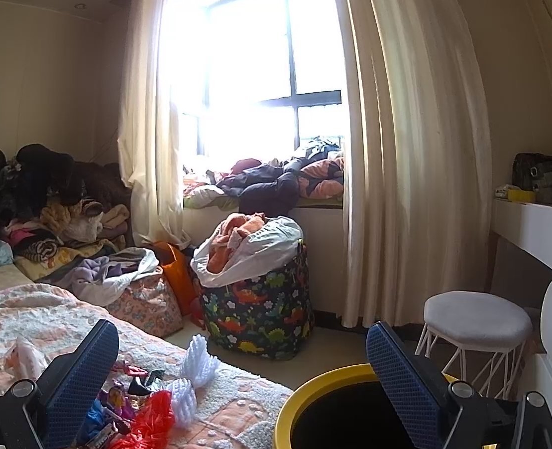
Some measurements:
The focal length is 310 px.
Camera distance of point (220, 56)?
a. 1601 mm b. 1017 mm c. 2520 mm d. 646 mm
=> c.
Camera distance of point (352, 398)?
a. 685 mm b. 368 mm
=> b.
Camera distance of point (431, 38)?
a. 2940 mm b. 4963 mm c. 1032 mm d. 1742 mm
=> c.
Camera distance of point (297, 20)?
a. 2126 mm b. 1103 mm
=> a.
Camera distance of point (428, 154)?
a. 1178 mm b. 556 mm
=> a.
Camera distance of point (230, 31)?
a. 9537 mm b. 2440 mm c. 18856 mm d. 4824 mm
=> b.
